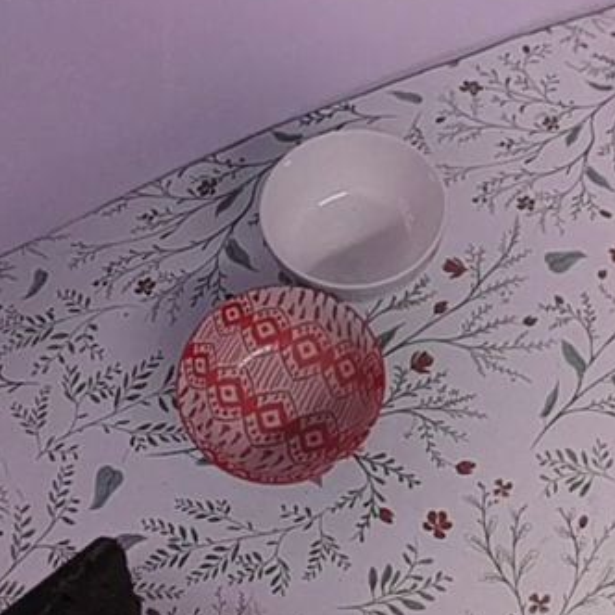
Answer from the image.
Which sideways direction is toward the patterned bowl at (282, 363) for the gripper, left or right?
Left
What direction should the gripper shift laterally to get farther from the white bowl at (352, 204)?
Right
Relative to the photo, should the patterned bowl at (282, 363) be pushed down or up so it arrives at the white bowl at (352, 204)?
Up
